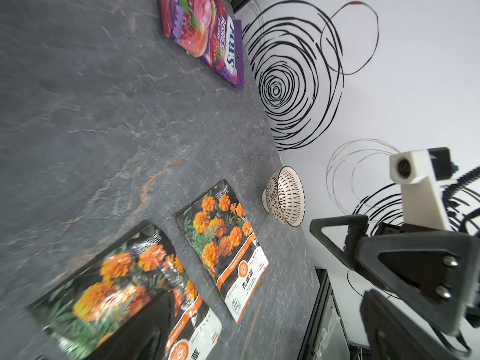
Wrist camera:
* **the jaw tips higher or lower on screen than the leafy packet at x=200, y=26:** lower
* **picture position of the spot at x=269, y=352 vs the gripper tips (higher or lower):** lower
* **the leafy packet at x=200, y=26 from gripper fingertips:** 0.365 m
